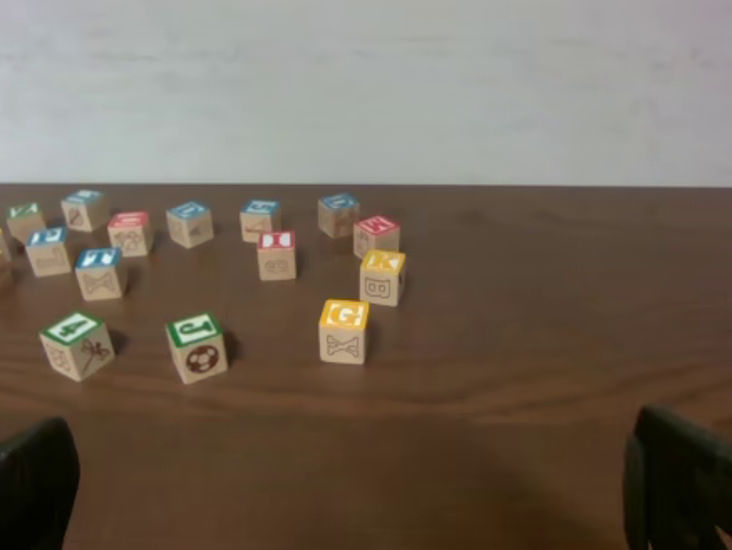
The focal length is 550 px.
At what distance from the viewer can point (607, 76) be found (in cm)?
55.6

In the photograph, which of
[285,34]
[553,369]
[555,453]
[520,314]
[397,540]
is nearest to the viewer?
[397,540]

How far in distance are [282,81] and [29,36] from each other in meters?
0.264

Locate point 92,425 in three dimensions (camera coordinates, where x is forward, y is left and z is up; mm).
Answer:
(313, 161, -88)

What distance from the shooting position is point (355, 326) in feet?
1.138

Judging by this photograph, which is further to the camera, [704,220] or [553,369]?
[704,220]

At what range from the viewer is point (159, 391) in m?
0.337

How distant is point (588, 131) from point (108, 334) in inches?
20.03

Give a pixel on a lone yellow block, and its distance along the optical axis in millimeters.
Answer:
(344, 331), 348 millimeters

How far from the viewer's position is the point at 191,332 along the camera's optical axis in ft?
1.113

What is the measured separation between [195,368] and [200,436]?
1.94 inches

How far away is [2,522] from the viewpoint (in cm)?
7.0

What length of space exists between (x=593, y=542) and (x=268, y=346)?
222mm

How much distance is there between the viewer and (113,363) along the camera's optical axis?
0.358 metres

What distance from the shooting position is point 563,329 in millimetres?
395

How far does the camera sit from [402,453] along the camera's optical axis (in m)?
0.300

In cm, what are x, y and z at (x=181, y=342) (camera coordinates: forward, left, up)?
(33.2, 11.4, -4.2)

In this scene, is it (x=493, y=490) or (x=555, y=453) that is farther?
(x=555, y=453)
